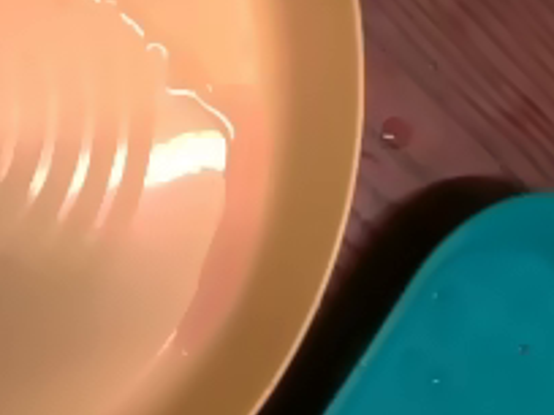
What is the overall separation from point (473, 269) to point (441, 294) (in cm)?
1.2

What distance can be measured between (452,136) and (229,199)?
6.6 centimetres

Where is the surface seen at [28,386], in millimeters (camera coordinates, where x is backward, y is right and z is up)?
(-176, -50, -36)

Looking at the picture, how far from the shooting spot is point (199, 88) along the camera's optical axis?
0.19m

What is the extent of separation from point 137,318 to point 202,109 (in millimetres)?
46

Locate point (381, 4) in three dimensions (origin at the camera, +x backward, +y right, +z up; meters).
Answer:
(-0.213, 0.025, 0.048)

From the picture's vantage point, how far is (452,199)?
226 millimetres

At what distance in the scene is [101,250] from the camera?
181mm

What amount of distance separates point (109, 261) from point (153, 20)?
0.05 meters

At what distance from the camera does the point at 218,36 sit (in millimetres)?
187

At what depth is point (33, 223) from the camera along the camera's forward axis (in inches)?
6.89

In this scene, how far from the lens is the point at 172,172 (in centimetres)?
18.6

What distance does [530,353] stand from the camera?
0.784ft

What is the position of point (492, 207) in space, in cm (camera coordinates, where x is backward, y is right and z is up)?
(-21.4, 5.2, 0.0)

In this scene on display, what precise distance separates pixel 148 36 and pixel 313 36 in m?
0.03

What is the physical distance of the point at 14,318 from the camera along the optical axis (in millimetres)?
174

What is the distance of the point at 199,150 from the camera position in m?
0.19

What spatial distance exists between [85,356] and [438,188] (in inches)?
3.87
